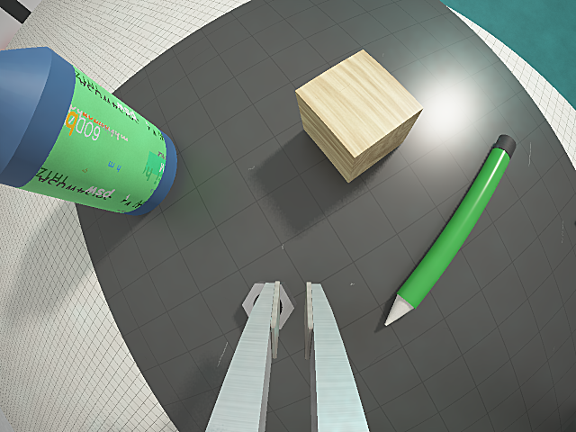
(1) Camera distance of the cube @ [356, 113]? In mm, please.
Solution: 122 millimetres
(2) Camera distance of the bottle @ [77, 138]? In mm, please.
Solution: 95 millimetres
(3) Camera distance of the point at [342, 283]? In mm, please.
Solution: 156 millimetres
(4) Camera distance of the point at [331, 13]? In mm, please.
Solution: 184 millimetres
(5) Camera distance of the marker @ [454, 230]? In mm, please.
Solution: 137 millimetres
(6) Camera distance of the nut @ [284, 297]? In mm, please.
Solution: 147 millimetres
